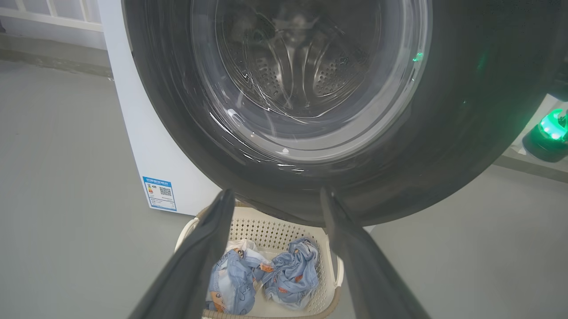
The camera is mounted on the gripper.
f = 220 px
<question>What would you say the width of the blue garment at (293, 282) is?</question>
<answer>~0.109 metres</answer>
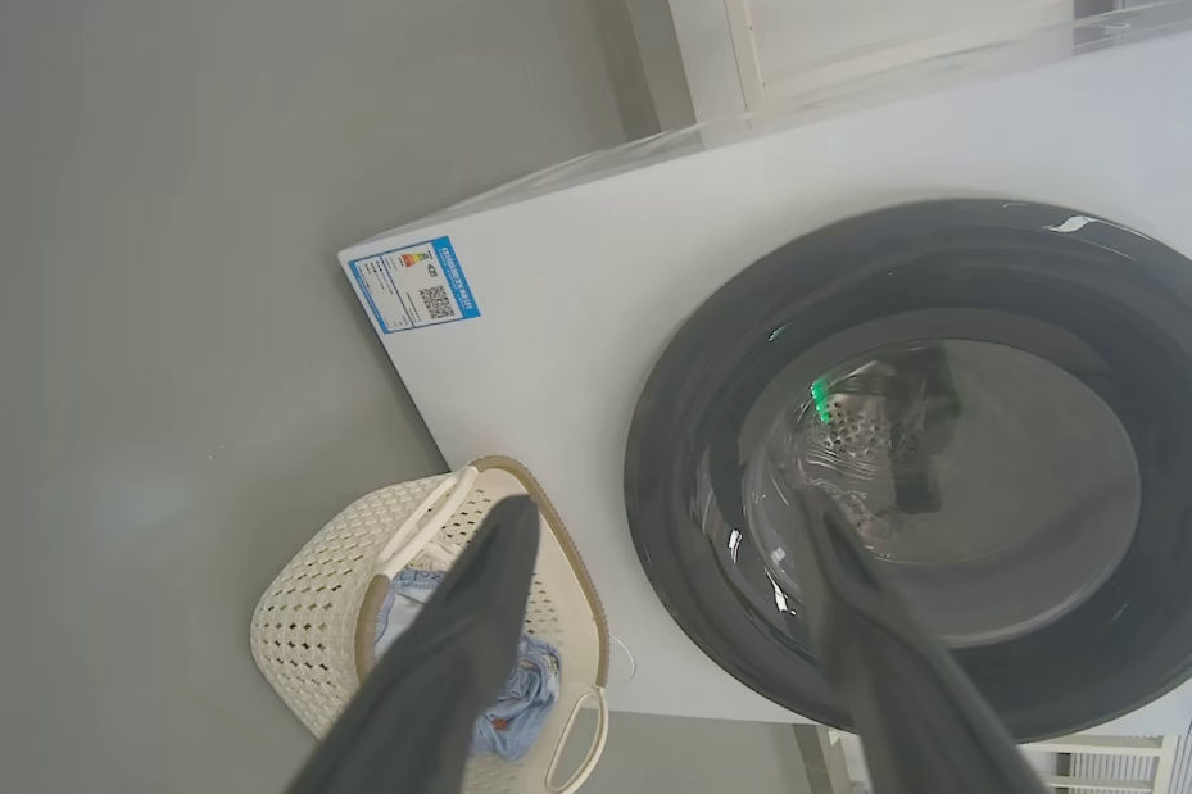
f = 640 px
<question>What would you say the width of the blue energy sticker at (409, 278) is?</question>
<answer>~0.063 metres</answer>
